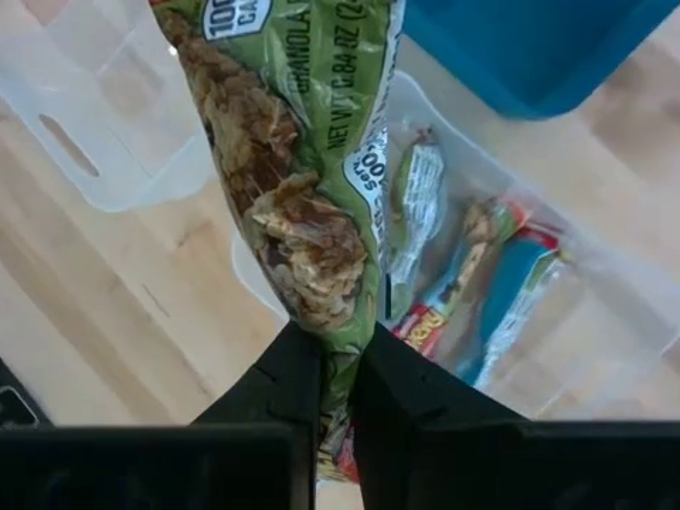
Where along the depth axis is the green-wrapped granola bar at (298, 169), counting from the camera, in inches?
3.0 in.
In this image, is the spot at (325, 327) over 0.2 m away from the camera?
No.
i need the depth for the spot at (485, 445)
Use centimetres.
4.5 cm.
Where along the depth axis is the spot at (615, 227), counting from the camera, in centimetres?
29.9 cm.
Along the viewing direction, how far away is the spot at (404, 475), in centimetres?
6.5 cm.
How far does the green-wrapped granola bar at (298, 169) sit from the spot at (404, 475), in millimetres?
49 mm.
